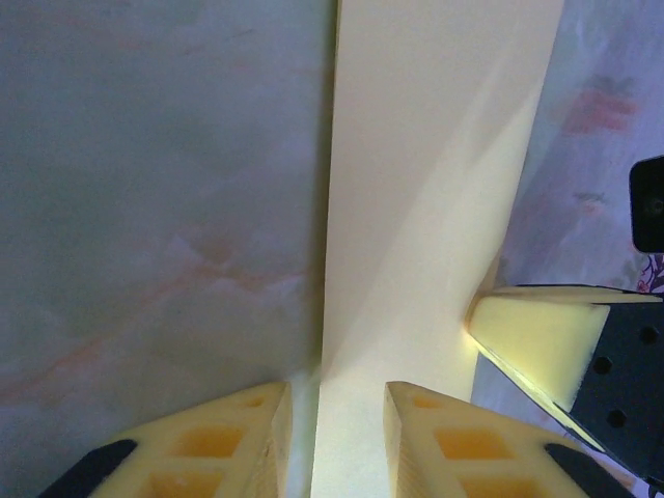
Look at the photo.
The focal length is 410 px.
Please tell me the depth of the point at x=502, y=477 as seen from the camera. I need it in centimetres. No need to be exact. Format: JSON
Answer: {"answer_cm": 6}
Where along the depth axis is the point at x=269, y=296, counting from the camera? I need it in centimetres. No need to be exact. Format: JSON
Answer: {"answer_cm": 8}
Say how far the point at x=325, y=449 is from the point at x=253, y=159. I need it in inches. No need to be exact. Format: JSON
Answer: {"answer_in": 3}
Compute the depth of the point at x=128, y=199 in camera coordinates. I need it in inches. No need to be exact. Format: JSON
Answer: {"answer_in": 2}
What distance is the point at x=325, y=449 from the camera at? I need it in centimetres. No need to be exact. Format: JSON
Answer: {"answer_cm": 11}
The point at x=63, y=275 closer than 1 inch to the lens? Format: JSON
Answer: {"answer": false}
